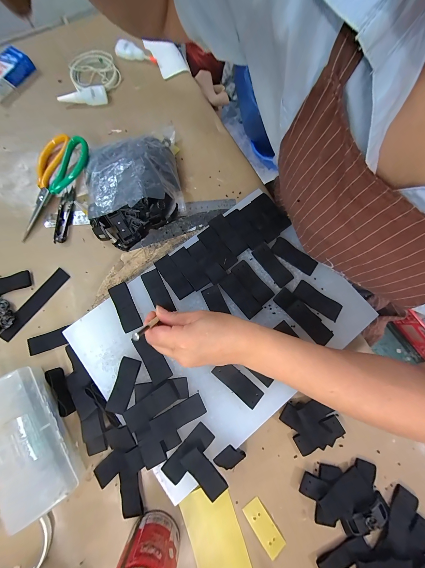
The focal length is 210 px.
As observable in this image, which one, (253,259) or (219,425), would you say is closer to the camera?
(219,425)

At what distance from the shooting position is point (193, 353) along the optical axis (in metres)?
0.215

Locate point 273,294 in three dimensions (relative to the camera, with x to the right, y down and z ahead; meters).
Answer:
(0.085, 0.015, 0.295)

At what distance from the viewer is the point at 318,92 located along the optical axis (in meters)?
0.183

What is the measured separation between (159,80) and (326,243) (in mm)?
497

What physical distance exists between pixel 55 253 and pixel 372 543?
60.1cm

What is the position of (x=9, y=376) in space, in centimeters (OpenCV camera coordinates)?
(-26.2, 11.8, 27.1)

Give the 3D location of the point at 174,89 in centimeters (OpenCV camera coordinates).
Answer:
(-8.8, -44.7, 48.6)

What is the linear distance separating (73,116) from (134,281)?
1.276 ft

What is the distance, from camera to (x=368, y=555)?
0.262 metres

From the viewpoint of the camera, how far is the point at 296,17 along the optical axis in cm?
17.1

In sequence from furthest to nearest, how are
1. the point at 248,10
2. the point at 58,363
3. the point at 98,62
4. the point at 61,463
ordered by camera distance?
the point at 98,62, the point at 58,363, the point at 61,463, the point at 248,10

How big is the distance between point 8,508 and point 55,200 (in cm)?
42.3

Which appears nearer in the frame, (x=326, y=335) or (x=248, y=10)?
(x=248, y=10)

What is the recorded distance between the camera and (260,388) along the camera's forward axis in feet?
0.885

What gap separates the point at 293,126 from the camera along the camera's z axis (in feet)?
0.727

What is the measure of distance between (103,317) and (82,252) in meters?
0.131

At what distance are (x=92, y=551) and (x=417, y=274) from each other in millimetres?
498

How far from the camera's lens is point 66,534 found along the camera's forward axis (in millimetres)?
275

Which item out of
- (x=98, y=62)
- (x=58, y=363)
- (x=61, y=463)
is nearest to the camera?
(x=61, y=463)

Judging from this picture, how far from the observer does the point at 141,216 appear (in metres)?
0.347

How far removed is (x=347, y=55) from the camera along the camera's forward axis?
0.158 metres

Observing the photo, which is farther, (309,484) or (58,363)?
(58,363)
